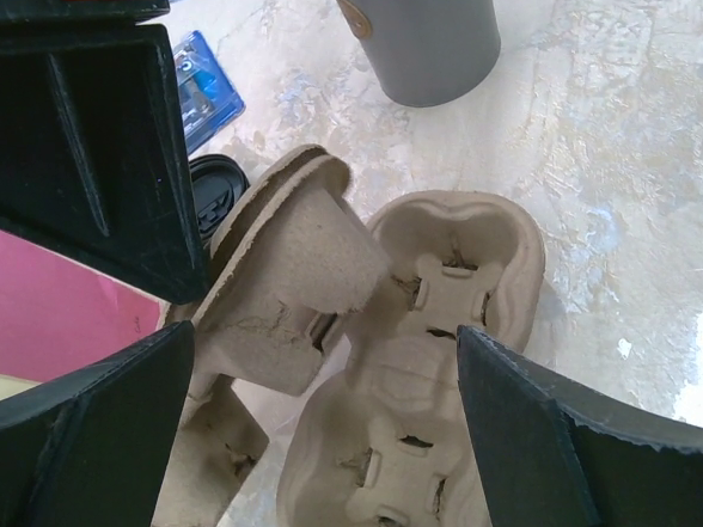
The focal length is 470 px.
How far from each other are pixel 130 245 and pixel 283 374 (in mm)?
70

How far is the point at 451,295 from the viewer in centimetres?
28.9

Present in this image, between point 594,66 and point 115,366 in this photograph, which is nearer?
point 115,366

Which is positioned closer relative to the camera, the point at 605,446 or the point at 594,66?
the point at 605,446

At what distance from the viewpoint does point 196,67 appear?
1.779 ft

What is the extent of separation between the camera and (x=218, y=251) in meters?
0.151

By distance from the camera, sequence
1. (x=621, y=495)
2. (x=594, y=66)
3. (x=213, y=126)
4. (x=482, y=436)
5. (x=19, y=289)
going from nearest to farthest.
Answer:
(x=621, y=495)
(x=482, y=436)
(x=19, y=289)
(x=594, y=66)
(x=213, y=126)

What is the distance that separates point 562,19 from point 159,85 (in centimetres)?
36.1

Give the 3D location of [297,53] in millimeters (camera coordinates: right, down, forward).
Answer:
(-57, -220, 485)

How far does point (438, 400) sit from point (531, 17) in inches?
12.79

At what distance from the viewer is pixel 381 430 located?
0.871ft

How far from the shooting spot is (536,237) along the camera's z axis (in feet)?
0.781

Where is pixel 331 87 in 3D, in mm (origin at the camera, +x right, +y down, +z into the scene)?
(-19, -167, 441)

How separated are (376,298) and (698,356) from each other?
6.78 inches

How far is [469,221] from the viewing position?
0.264 meters

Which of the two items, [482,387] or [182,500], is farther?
[182,500]

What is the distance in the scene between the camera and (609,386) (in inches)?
9.90

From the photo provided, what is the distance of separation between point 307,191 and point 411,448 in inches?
6.70

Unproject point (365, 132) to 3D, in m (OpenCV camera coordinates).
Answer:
(0.012, -0.113, 0.400)

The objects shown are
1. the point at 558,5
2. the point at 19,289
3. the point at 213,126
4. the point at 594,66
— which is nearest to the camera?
the point at 19,289

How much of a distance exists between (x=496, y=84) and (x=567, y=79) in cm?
5.1

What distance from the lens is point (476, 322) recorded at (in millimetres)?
275

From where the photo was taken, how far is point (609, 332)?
0.262 metres
